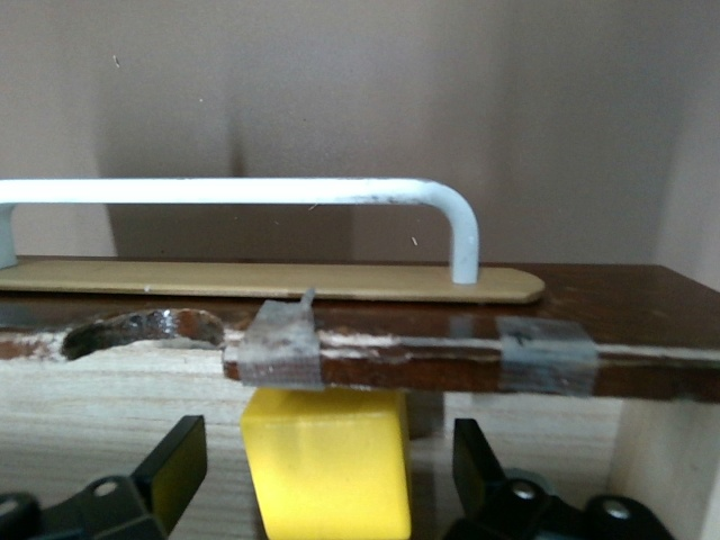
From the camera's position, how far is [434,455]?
183mm

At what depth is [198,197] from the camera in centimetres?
12.7

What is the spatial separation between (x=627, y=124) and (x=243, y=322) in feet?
0.809

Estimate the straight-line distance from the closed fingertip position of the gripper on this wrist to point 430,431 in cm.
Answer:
4.2

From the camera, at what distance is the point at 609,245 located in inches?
10.62

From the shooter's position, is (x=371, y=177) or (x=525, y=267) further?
(x=371, y=177)

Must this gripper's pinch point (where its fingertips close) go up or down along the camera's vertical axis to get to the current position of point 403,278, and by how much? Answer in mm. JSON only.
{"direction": "up", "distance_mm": 58}

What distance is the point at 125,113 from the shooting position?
276mm

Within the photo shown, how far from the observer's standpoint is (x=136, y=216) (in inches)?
11.71

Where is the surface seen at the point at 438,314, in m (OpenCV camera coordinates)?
(0.020, 0.011, 0.113)

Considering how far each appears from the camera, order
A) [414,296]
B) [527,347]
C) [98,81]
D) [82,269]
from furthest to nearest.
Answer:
[98,81] > [82,269] > [414,296] > [527,347]

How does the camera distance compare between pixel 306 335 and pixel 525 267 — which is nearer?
pixel 306 335

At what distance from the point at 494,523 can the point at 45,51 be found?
1.130 feet

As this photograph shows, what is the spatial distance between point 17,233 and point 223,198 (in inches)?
11.03

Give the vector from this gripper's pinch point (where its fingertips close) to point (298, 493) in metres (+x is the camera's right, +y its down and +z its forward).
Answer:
(-0.009, 0.010, -0.027)

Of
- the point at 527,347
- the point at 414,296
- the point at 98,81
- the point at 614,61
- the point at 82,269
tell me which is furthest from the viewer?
the point at 98,81

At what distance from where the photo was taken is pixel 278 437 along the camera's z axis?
0.430 ft

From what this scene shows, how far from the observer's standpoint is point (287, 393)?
0.449 ft

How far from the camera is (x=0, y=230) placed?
0.491ft

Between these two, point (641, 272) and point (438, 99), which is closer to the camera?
point (641, 272)

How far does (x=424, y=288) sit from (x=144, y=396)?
14.2 cm

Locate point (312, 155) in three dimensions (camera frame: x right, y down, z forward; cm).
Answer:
(-3.2, -7.2, 27.2)

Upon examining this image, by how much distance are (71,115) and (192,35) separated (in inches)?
3.90

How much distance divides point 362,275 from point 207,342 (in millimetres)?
49

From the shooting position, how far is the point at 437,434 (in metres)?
0.180

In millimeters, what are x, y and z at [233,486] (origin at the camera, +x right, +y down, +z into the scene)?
(-60, 100, 201)

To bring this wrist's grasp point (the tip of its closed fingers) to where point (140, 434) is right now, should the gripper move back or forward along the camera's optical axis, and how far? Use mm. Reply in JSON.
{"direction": "forward", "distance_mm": 33}
